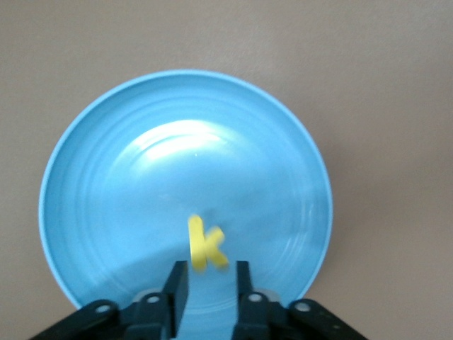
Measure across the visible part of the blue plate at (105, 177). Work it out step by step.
Actual size ≈ 19.6 cm
Opposite edges: (49, 159), (327, 247)
Size in pixels = √((327 − 49)² + (247 − 159)²) = 292 px
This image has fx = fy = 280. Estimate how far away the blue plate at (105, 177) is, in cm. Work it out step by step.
Distance = focal length × actual size / size in pixels = 280 × 19.6 / 292 = 18.8 cm
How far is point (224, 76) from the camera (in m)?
0.18
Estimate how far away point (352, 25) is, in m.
0.21
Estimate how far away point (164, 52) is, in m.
0.20
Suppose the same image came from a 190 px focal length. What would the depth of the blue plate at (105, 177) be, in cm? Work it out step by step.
Distance = focal length × actual size / size in pixels = 190 × 19.6 / 292 = 12.8 cm
